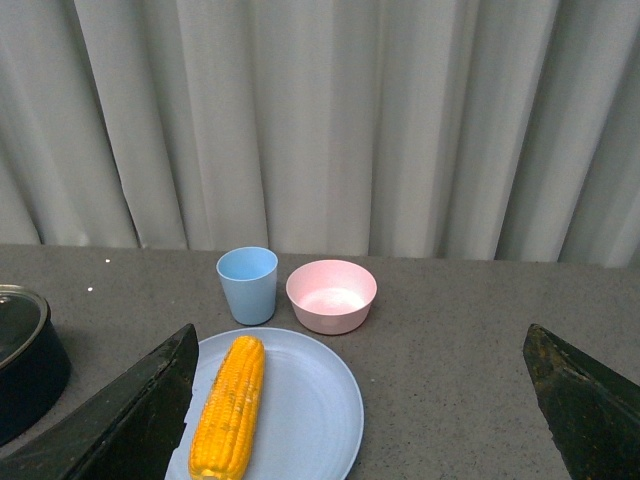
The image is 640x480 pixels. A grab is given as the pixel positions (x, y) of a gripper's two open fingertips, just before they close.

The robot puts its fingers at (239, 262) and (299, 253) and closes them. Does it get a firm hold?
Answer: No

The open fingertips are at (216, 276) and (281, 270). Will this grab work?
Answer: Yes

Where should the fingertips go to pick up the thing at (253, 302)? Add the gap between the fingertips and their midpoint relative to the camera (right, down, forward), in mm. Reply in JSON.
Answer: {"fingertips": [[215, 286], [283, 277]], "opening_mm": 90, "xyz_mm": [-93, 48, 524]}

